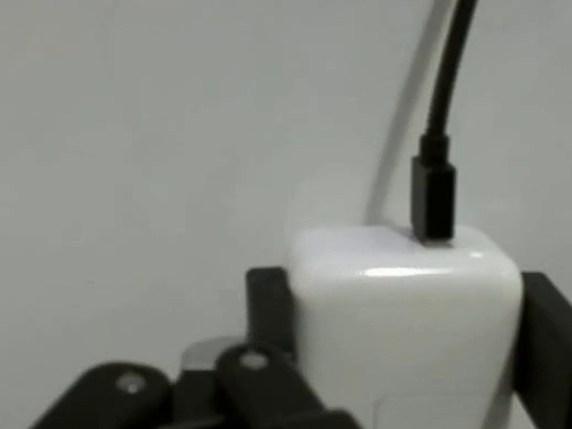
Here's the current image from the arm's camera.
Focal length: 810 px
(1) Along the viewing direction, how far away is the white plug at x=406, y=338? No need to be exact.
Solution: The camera is 0.16 meters from the white plug at x=406, y=338.
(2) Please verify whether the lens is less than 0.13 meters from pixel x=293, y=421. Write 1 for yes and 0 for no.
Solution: 1
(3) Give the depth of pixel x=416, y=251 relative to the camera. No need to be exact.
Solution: Estimated at 0.16 meters.
